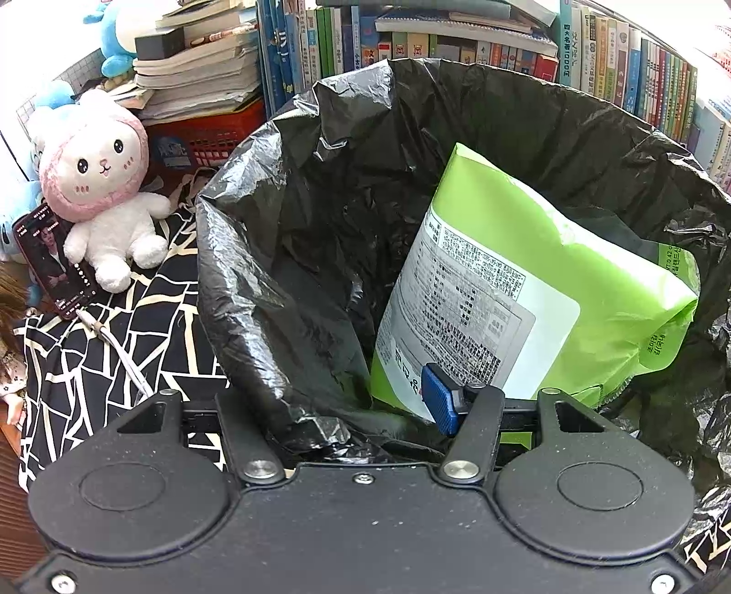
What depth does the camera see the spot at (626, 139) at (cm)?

16.5 cm

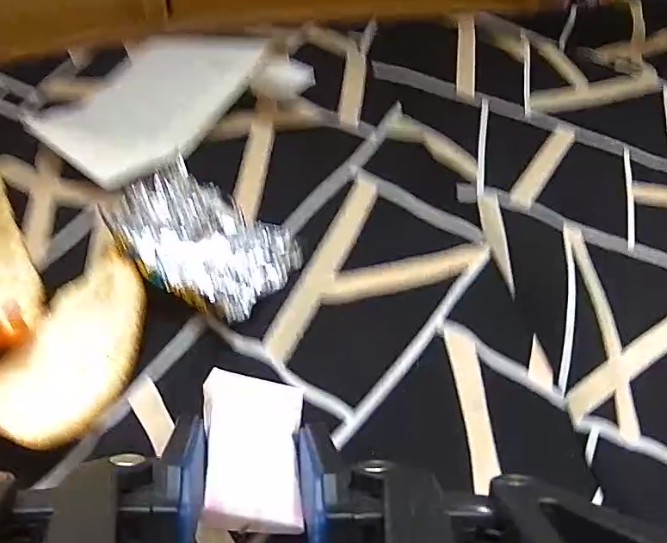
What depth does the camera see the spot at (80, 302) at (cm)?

20.8 cm

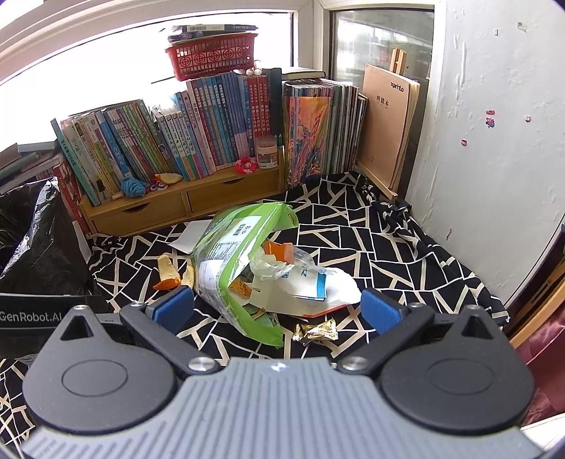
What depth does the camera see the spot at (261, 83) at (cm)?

53.9 cm

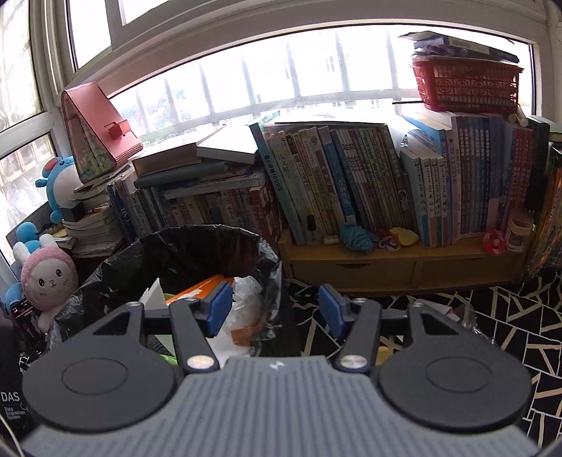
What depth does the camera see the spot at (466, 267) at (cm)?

39.3 cm

